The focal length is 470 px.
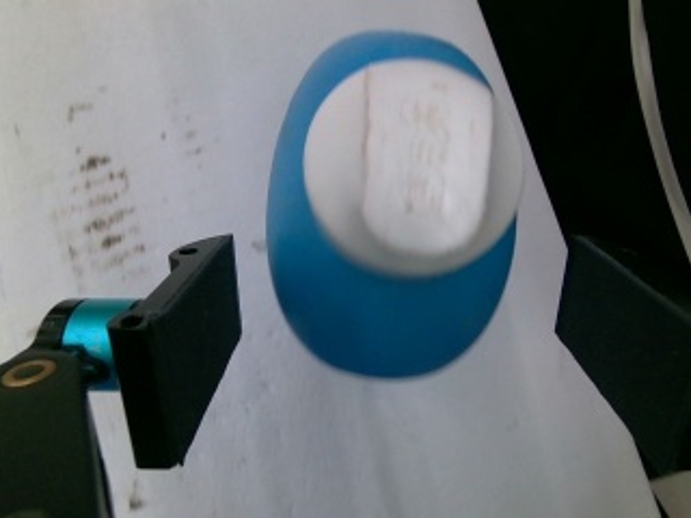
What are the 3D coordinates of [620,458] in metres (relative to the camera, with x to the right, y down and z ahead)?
(0.147, 0.107, 0.245)

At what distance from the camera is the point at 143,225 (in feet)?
0.845

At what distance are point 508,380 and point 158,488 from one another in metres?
0.190

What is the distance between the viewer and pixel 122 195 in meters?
0.260

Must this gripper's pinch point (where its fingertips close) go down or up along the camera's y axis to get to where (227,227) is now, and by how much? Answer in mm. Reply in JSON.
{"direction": "up", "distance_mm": 25}

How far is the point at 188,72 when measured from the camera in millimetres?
270

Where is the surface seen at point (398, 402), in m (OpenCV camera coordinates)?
(0.028, 0.076, 0.247)

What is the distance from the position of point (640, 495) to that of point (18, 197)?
371mm

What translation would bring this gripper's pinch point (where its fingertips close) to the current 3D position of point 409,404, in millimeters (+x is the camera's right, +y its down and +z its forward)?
(21, 70, 134)

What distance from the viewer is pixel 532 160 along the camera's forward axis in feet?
0.873

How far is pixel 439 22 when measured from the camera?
0.277 meters

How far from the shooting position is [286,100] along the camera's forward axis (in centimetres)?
26.8

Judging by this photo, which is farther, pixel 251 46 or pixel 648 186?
pixel 648 186

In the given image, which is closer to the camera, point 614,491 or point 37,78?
point 614,491

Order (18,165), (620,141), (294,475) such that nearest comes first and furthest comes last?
(294,475)
(18,165)
(620,141)

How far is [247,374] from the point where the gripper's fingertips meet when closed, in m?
0.158

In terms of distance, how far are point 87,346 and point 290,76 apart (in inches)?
8.92

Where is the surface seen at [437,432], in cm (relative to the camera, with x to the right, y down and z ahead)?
(4.8, 9.2, 24.5)

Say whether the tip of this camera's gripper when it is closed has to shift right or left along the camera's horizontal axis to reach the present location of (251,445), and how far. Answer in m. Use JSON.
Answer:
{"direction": "left", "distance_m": 0.061}

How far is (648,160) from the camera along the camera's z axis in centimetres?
32.0

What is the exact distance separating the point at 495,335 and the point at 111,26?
11.02 inches

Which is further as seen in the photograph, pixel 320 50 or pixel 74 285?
pixel 320 50

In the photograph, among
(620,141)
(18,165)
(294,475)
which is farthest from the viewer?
(620,141)

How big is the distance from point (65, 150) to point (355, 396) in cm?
20.8

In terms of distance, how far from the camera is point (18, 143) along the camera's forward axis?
26.3cm

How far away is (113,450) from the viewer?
24.1 cm

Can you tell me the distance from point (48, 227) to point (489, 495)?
274 millimetres
